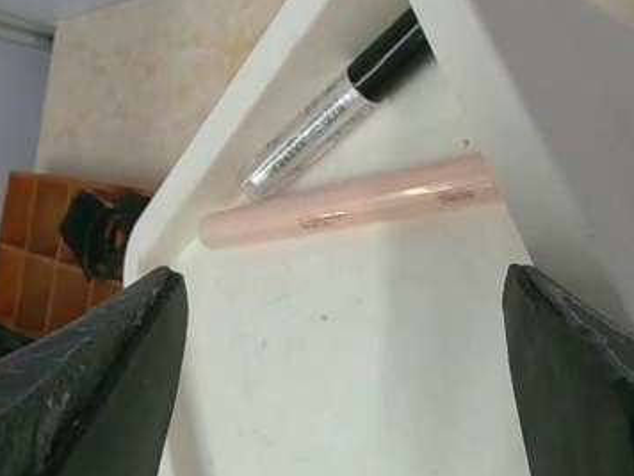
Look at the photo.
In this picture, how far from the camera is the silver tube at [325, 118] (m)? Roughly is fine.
Approximately 0.23 m.
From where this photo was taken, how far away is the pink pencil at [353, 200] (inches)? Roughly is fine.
9 in.
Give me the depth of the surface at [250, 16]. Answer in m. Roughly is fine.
Looks like 0.69 m.
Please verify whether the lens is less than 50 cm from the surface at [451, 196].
Yes
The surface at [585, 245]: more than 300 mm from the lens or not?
No
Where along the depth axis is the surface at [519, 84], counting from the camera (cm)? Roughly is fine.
Depth: 15 cm.
